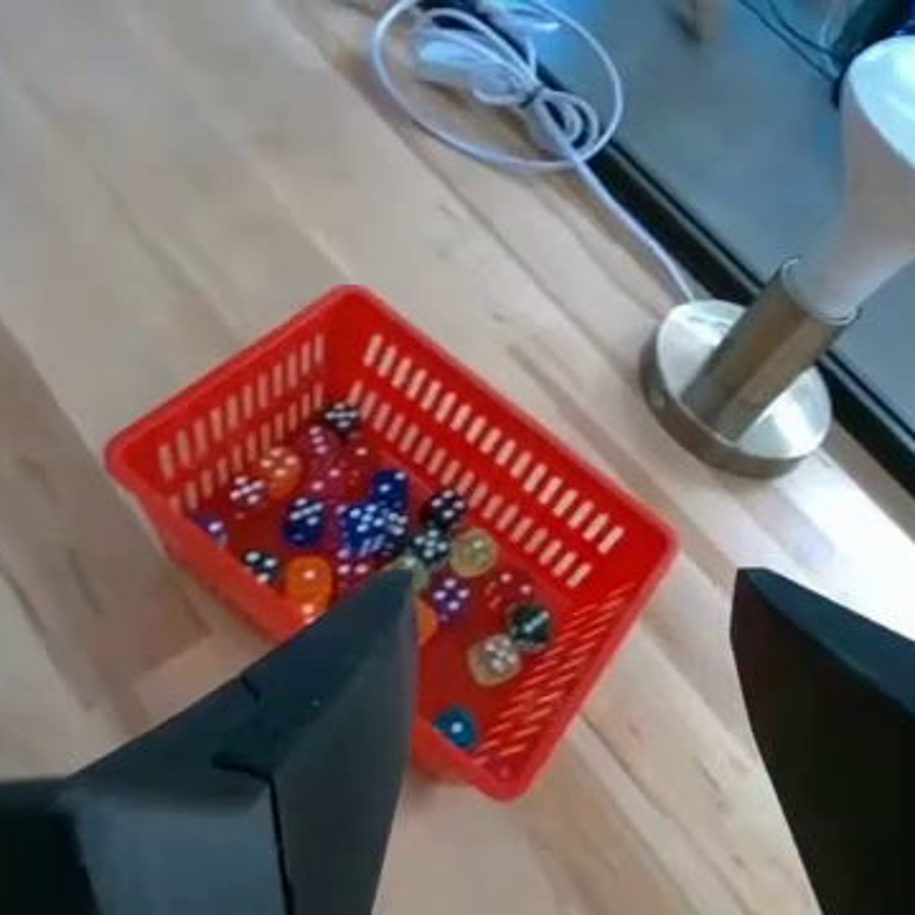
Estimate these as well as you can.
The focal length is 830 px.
(1) Would lifting the dice at pixel column 303, row 517 straight up in the picture leave it on the right side of the image? Return JSON.
Solution: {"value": "no"}
(2) Which side edge, right or left, would the dice at pixel column 303, row 517 leave the frame through if it took the longest horizontal path out? Return JSON.
Solution: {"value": "right"}
(3) If you had to nudge the orange die at pixel column 280, row 461 out of the gripper's reach, which direction, right or left, in the camera frame would you nudge it? Return JSON.
Solution: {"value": "left"}
(4) Is the orange die at pixel column 280, row 461 neither left of the centre nor in the exact middle of the photo? Return JSON.
Solution: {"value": "no"}
